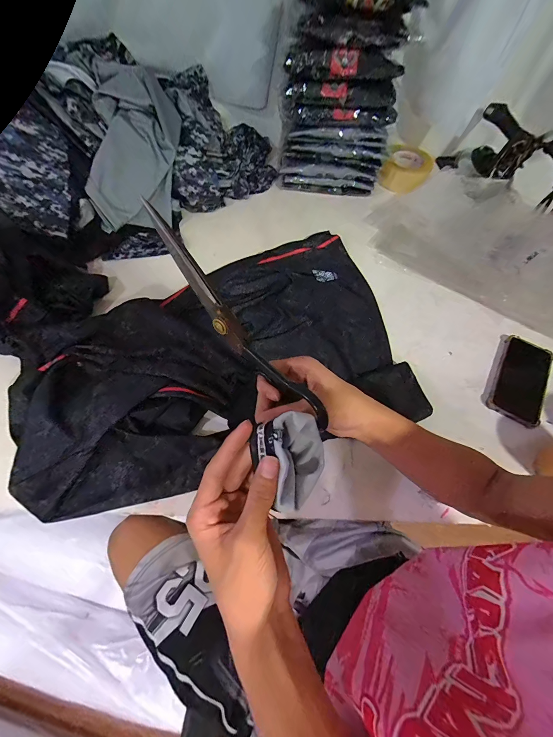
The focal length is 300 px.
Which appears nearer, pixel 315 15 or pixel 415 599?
pixel 415 599

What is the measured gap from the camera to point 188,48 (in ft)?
2.183

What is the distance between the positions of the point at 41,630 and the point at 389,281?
4.498 feet

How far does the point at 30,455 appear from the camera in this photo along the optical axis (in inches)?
16.10

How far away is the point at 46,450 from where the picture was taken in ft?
1.353

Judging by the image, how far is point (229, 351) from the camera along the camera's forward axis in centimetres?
51.6

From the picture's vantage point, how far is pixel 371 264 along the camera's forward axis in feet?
2.050

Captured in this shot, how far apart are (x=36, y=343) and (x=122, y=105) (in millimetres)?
490

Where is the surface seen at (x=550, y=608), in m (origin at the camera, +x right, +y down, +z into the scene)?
(0.189, 0.166, 0.205)

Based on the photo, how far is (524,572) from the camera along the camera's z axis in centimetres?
22.6

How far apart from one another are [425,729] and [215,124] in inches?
37.88

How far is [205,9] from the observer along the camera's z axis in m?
0.604

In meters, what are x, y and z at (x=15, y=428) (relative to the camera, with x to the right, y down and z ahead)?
(-0.363, 0.083, 0.412)

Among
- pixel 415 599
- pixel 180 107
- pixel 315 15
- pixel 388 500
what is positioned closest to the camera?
pixel 415 599

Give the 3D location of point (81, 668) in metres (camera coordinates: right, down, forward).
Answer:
(-0.557, 0.858, 0.849)

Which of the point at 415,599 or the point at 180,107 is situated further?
the point at 180,107

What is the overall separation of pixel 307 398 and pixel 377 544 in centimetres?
34.2

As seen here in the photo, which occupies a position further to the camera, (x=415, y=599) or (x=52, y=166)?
(x=52, y=166)

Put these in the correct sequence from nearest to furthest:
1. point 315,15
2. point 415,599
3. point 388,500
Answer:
1. point 415,599
2. point 388,500
3. point 315,15

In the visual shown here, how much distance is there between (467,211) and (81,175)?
791mm

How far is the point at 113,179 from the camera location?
0.582 m

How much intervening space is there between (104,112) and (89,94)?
0.115 feet

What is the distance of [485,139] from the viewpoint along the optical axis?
2.285 ft
